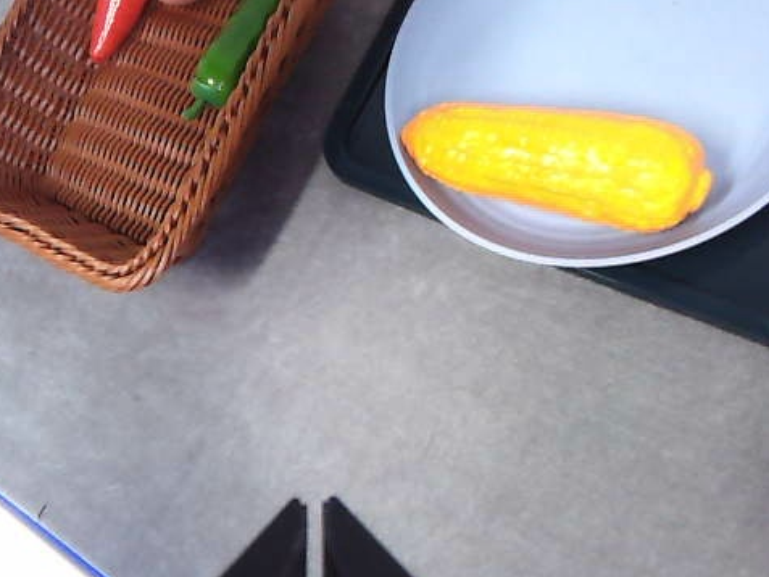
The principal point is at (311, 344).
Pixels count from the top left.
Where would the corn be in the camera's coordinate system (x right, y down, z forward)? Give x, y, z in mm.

[131, -70, 297]

